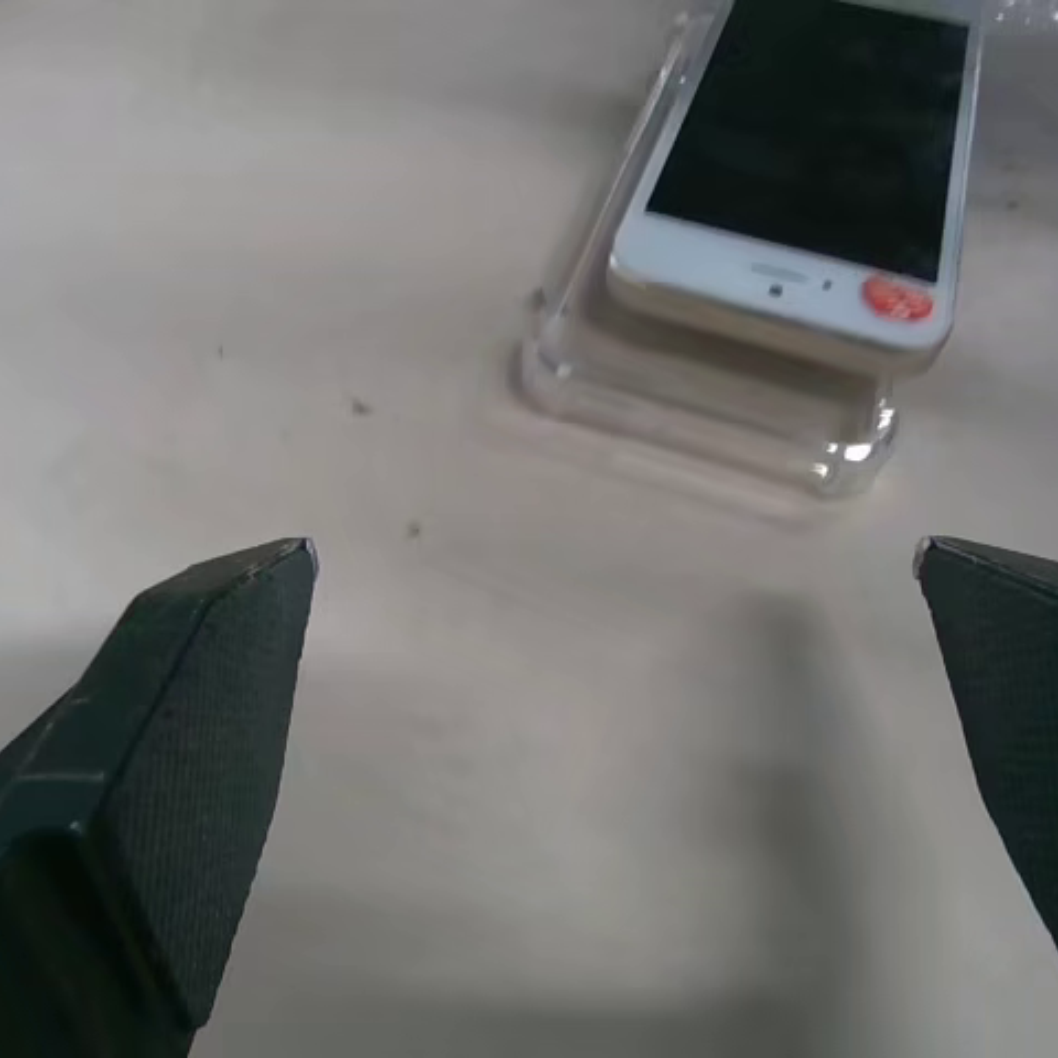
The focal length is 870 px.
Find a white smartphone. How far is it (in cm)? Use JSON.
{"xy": [792, 221], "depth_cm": 14.7}
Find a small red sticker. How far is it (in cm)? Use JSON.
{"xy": [900, 303], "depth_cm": 13.7}
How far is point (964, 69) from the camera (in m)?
0.174
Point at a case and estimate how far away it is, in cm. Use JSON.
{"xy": [748, 408], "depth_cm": 14.4}
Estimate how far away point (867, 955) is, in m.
0.098
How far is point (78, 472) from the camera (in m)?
0.129
